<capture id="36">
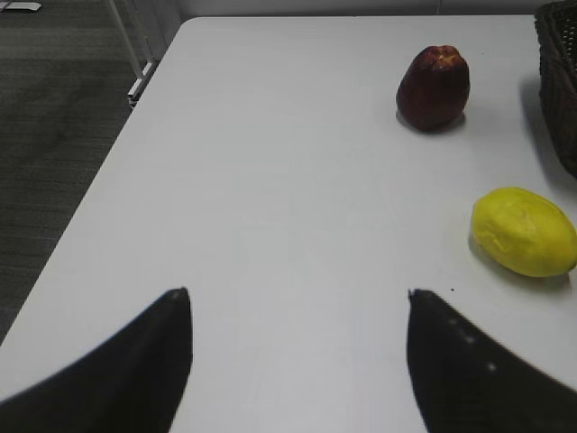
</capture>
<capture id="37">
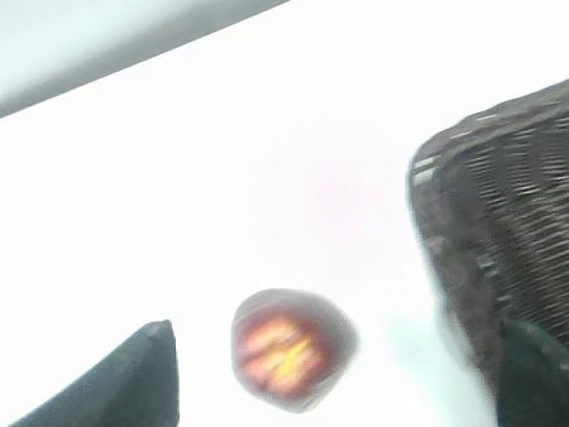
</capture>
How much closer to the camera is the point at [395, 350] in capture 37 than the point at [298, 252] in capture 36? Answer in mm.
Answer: 66
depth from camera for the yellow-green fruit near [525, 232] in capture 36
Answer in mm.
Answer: 390
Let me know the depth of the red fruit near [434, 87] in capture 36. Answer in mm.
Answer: 505
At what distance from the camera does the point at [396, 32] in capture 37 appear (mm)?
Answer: 387
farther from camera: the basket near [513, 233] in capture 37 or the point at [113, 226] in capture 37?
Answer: point at [113, 226] in capture 37
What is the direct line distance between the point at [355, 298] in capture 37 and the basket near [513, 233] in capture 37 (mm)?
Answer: 102
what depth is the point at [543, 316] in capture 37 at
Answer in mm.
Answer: 341
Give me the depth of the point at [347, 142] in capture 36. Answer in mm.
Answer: 541
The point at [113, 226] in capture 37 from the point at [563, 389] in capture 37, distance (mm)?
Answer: 345
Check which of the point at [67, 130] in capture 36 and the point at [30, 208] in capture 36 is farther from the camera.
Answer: point at [67, 130] in capture 36
